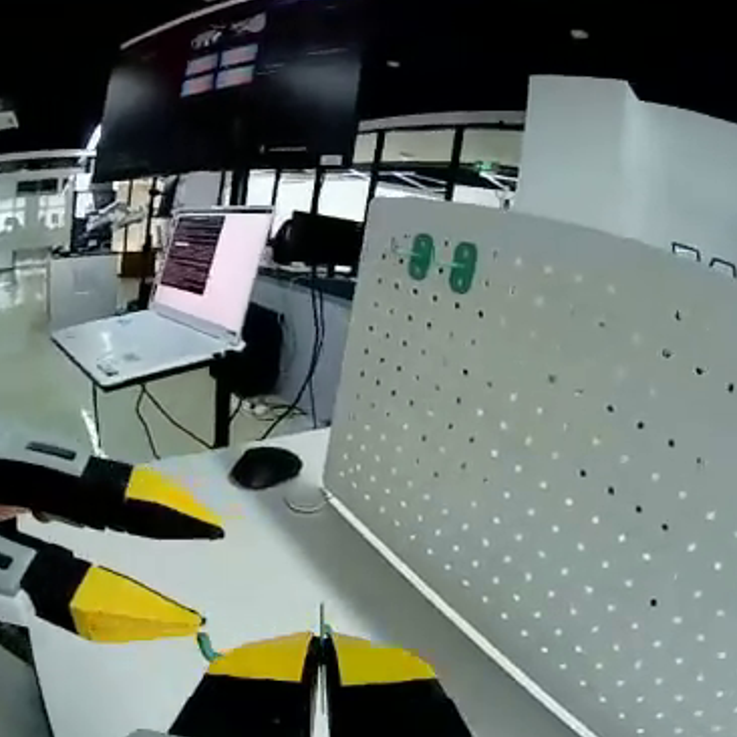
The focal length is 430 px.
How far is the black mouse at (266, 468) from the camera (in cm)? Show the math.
Real span ~ 9.4 cm
Edge pixels: (232, 468), (301, 468)
Span in the image = 301 - 232 = 69 px
Depth = focal length * real span / span in the image = 430 * 9.4 / 69 = 58.6 cm
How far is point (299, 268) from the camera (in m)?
2.851
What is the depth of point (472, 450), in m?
0.348
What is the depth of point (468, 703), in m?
0.297
